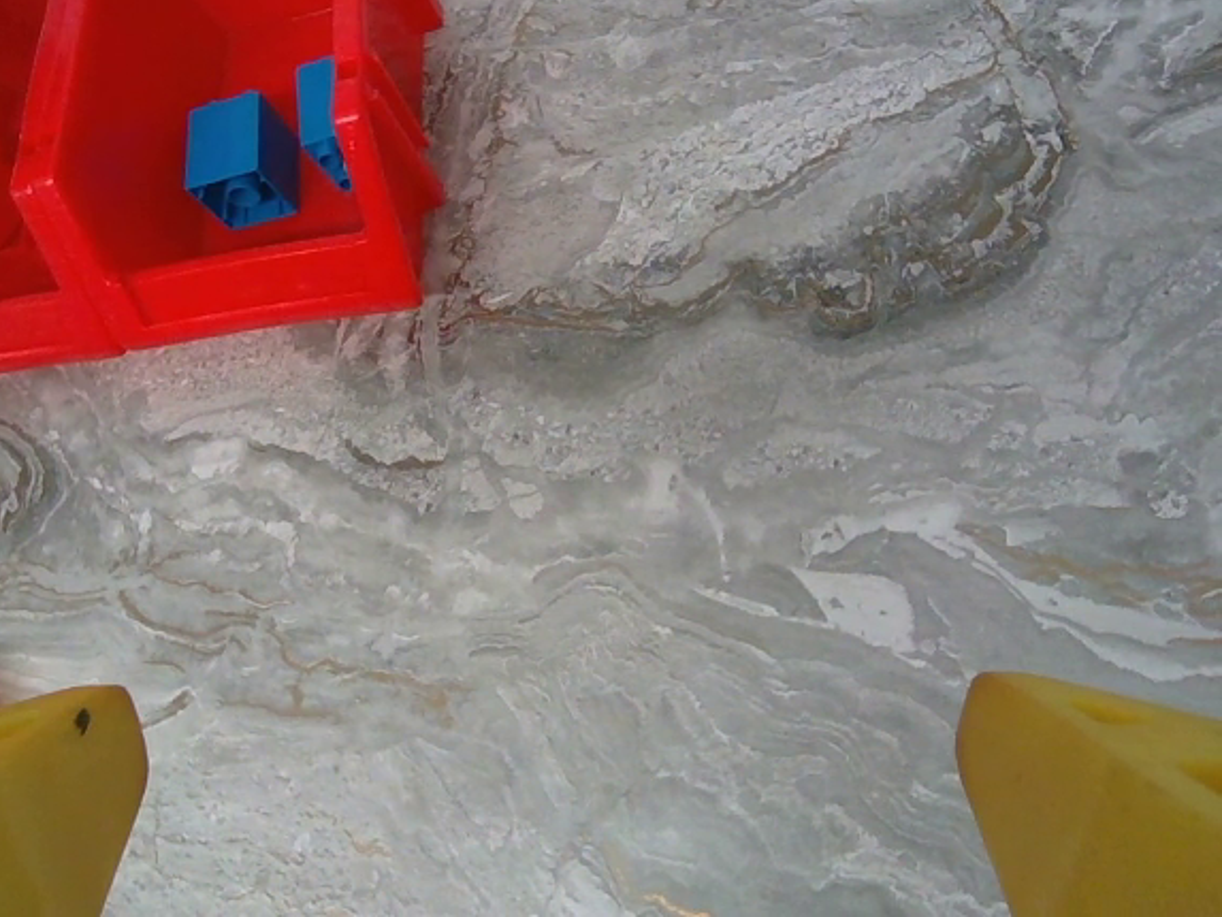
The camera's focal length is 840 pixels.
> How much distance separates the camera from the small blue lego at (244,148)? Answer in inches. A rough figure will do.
Maybe 13 in.
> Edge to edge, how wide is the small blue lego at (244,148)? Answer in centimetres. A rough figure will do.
Roughly 4 cm.
